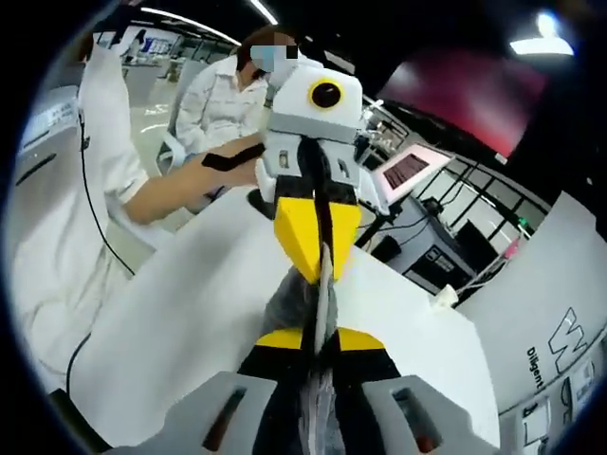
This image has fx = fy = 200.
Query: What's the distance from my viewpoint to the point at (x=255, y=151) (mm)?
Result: about 166 mm
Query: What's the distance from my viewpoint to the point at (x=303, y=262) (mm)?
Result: about 99 mm
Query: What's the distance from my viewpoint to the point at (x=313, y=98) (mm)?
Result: about 131 mm
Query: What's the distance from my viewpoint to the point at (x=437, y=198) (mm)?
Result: about 4558 mm
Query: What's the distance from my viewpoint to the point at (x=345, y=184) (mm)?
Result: about 139 mm
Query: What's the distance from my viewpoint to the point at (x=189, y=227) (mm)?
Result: about 293 mm
